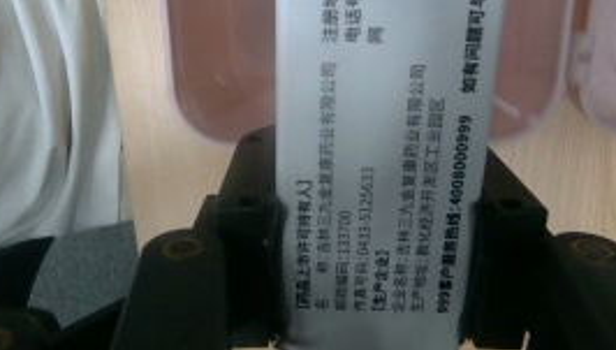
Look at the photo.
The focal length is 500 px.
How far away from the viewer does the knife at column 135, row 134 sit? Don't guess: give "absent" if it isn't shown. absent
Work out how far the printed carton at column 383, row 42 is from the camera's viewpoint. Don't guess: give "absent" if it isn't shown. About 6.9 centimetres.
